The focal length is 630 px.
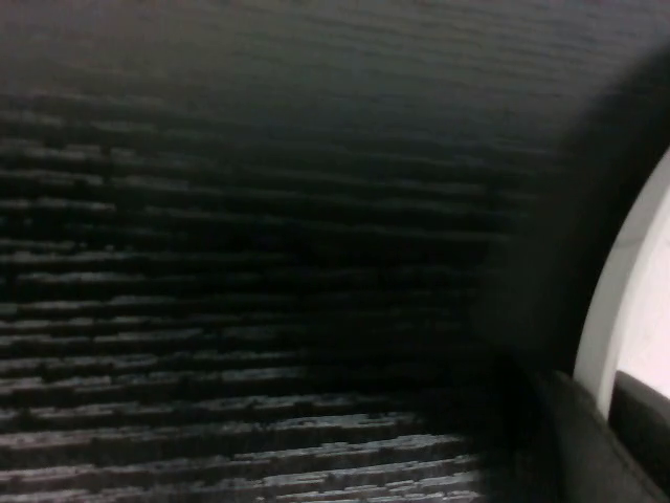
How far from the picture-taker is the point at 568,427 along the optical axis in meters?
0.090

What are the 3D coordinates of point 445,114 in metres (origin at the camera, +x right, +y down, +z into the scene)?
(0.020, -0.026, 0.112)

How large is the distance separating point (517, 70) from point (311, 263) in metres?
0.051

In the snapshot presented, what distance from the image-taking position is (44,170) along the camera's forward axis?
100mm

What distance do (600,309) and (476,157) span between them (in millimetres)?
34

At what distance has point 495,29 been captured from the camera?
0.113 m

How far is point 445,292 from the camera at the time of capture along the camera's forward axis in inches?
4.50

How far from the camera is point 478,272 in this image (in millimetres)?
115

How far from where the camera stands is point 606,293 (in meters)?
0.100

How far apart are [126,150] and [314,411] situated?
0.054 m

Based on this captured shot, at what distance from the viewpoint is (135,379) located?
0.105 metres

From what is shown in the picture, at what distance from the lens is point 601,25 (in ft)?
0.384

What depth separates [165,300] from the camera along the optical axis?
10.5cm

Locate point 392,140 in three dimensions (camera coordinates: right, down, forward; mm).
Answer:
(11, -21, 111)

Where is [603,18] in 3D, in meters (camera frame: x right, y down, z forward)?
(0.050, -0.044, 0.117)

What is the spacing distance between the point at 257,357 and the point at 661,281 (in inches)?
2.83

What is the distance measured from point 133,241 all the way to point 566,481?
72 millimetres

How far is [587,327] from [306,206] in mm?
50
